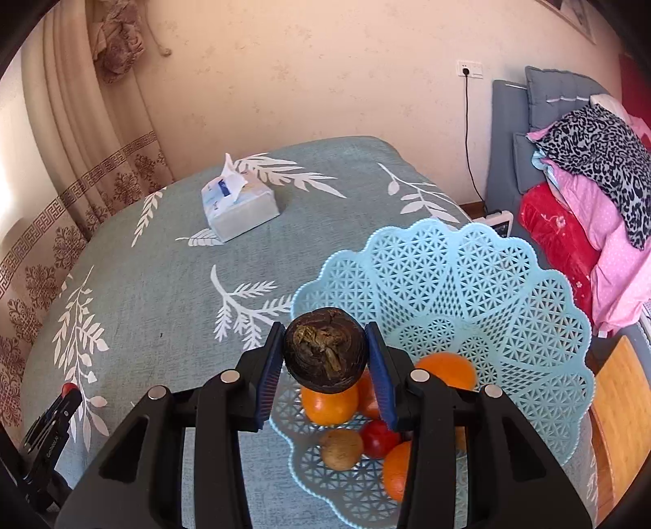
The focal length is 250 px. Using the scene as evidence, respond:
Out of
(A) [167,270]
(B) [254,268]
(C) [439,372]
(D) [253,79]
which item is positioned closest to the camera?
(C) [439,372]

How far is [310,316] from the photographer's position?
0.369 feet

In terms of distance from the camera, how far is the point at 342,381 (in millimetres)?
96

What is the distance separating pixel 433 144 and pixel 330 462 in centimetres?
133.8

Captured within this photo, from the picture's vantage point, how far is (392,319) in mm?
197

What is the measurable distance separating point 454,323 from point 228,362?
19.5cm

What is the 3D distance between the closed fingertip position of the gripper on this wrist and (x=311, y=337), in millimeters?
28

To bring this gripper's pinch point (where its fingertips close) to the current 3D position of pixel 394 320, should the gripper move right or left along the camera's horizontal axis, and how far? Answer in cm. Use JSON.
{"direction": "right", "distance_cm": 5.7}

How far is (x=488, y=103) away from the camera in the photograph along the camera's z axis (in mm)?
908

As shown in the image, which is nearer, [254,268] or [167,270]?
[254,268]

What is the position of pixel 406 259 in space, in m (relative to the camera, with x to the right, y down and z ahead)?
(0.069, -0.006, 0.197)

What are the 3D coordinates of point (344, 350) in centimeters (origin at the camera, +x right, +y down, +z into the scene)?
(0.9, 3.4, 9.8)

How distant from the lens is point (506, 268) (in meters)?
0.16

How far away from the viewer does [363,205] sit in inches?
12.64

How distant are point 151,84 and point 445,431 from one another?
1.31 metres

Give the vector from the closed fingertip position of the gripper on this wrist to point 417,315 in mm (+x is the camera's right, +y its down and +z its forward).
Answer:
(77, 4, 65)

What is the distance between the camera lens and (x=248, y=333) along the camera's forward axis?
0.22 meters

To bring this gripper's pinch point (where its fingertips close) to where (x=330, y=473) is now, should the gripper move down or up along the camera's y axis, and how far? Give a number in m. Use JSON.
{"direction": "down", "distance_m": 0.077}

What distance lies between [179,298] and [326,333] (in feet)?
0.78

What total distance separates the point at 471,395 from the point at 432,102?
1.29 meters

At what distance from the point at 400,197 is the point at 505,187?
1.25m

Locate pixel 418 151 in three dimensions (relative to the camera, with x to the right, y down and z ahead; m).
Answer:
(0.478, -0.582, 1.099)

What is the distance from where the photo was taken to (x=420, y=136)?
3.428ft

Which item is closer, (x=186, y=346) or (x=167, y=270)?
(x=186, y=346)

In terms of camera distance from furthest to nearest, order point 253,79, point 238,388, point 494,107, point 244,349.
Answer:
point 494,107, point 253,79, point 244,349, point 238,388

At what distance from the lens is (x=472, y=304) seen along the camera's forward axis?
0.583 feet

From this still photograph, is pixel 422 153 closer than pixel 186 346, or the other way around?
pixel 186 346
